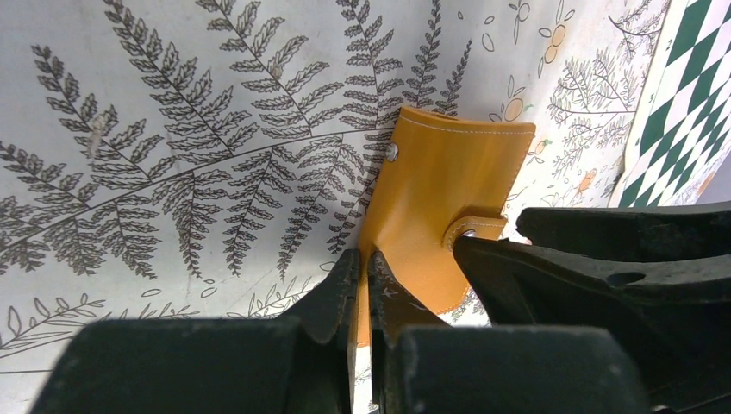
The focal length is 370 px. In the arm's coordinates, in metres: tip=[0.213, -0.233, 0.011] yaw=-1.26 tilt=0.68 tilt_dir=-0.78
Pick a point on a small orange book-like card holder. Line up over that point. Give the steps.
Small orange book-like card holder: at (447, 177)
Going straight down, the gripper lands at: (355, 251)
Offset right in the image ≈ 0.033 m
Offset up in the image ≈ 0.030 m
Image right, in the arm's axes = (cos(yaw), sin(yaw)) = (cos(-1.26), sin(-1.26)) = (0.306, -0.952)
Image up, in the arm's axes = (-sin(yaw), cos(yaw)) = (0.952, 0.306)
Move = offset right * image right + offset up * image up = 0.033 * (0.306, -0.952) + 0.030 * (0.952, 0.306) = (0.039, -0.022) m
Target = tip + move = (0.213, -0.233) + (0.039, -0.022) = (0.252, -0.255) m
Length of the move = sqrt(0.039^2 + (-0.022)^2) = 0.045 m
Lined up before moving (within 0.02 m)? 0.045 >= 0.02, so no
